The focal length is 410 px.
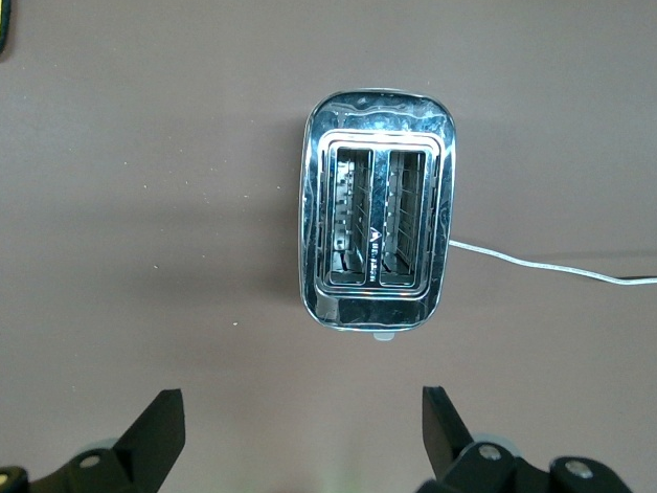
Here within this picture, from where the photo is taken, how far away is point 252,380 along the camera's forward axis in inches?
25.01

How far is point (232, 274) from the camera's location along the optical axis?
600 mm

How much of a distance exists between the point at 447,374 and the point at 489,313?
0.117 m

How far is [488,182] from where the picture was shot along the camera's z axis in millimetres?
577

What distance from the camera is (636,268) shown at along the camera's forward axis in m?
0.606

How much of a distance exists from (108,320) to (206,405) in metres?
0.201

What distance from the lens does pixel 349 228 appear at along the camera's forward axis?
50.1 cm

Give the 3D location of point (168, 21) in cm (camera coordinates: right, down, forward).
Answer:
(-21.0, -29.6, 53.0)

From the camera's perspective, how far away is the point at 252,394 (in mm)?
640

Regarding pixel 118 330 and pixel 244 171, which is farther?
pixel 118 330

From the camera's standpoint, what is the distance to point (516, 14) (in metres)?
0.532

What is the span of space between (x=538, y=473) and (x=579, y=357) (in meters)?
0.644

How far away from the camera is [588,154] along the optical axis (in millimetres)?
570

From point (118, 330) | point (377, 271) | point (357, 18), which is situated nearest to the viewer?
point (377, 271)

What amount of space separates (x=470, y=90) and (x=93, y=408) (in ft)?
2.445

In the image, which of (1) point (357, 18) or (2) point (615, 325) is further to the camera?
(2) point (615, 325)

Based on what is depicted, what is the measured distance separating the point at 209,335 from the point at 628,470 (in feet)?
2.401

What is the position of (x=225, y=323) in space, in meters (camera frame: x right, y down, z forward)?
(-0.157, 0.118, 0.615)

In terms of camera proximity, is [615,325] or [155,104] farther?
[615,325]

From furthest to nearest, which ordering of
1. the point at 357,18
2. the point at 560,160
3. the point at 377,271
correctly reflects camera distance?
1. the point at 560,160
2. the point at 357,18
3. the point at 377,271

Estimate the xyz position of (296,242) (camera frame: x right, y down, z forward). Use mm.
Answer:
(-47, -6, 591)

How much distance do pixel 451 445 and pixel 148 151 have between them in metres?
0.565

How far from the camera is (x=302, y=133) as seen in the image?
0.560 metres
